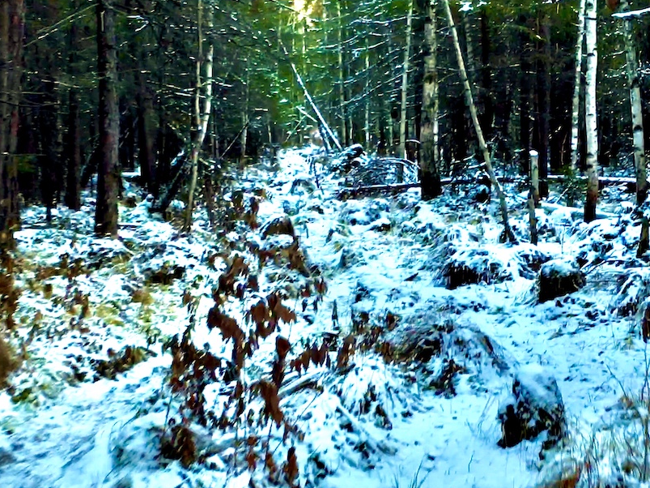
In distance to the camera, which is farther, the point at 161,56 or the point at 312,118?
the point at 312,118

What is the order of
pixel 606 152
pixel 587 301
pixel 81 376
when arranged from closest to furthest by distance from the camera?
pixel 81 376
pixel 587 301
pixel 606 152

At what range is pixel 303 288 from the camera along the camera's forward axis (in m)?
9.81

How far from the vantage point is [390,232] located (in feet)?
47.6

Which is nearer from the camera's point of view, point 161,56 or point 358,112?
point 161,56

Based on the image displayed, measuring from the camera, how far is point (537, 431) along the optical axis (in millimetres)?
5242

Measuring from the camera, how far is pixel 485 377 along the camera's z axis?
6520 millimetres

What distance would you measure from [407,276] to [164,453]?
6957 millimetres

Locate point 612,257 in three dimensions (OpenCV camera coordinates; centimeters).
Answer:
(401, 19, 958)

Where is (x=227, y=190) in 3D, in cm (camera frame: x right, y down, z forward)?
(-273, -150, 1876)

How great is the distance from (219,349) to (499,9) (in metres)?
13.6

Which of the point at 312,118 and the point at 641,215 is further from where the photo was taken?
the point at 312,118

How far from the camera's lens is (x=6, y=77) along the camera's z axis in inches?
382

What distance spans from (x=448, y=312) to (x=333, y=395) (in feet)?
10.1

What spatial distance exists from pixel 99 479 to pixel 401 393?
2.96m

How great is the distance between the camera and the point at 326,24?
134 feet

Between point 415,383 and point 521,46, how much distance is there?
61.5 feet

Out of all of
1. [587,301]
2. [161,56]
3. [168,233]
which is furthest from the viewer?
[161,56]

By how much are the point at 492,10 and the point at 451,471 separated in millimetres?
15116

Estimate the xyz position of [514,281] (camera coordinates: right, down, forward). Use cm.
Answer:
(273, 55, 987)

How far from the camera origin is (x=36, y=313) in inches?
282

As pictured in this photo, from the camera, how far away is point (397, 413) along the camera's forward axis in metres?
5.85

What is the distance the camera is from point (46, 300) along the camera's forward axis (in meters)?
7.75
